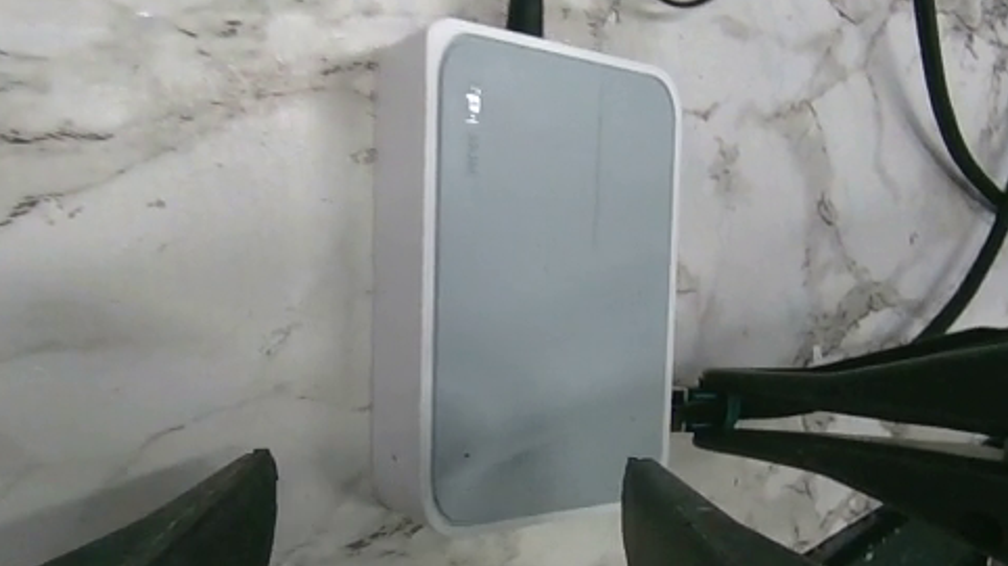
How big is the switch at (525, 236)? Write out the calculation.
Real size ~ 10.4 cm
Opposite edges: (516, 522), (532, 36)
Size in the image = sqrt((532 - 516)**2 + (522 - 36)**2) = 486 px
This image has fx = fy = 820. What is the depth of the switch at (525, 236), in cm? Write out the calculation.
Depth = focal length * real size / size in the image = 820 * 10.4 / 486 = 17.5 cm
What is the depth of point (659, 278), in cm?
20.2
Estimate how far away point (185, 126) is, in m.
0.15
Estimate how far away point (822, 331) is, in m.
0.29
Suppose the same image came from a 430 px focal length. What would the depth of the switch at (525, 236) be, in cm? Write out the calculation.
Depth = focal length * real size / size in the image = 430 * 10.4 / 486 = 9.2 cm
